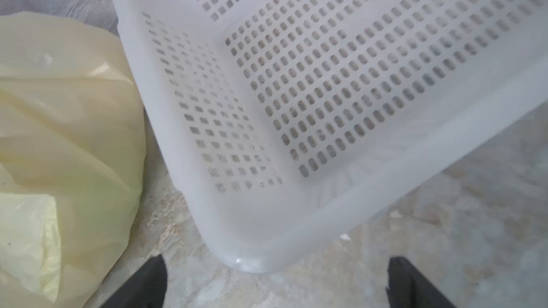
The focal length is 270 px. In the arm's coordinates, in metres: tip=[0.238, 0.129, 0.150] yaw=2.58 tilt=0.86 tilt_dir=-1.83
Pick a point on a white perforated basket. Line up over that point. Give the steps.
White perforated basket: at (353, 19)
Spot straight below the gripper: (312, 257)
Offset right in the image ≈ 0.027 m
Offset up in the image ≈ 0.192 m
Image right, in the arm's axes = (cos(yaw), sin(yaw)) = (cos(2.58), sin(2.58)) = (-0.846, 0.533)
Image up, in the arm's axes = (-sin(yaw), cos(yaw)) = (-0.533, -0.846)
Move = offset right × image right + offset up × image up = 0.027 × (-0.846, 0.533) + 0.192 × (-0.533, -0.846) = (-0.125, -0.148) m
New position = tip + move = (0.238, 0.129) + (-0.125, -0.148) = (0.113, -0.019) m
Distance to move = √((-0.125)² + (-0.148)²) = 0.194 m
Lined up already (within 0.02 m)? 0.194 ≥ 0.02, so no
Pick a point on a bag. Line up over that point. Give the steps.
Bag: at (28, 141)
Spot straight below the gripper: (312, 257)
Offset right in the image ≈ -0.203 m
Offset up in the image ≈ 0.066 m
Image right, in the arm's axes = (cos(yaw), sin(yaw)) = (cos(2.58), sin(2.58)) = (-0.846, 0.533)
Image up, in the arm's axes = (-sin(yaw), cos(yaw)) = (-0.533, -0.846)
Move = offset right × image right + offset up × image up = -0.203 × (-0.846, 0.533) + 0.066 × (-0.533, -0.846) = (0.137, -0.164) m
New position = tip + move = (0.238, 0.129) + (0.137, -0.164) = (0.375, -0.035) m
Distance to move = √(0.137² + (-0.164)²) = 0.214 m
Lined up already (within 0.02 m)? 0.214 ≥ 0.02, so no
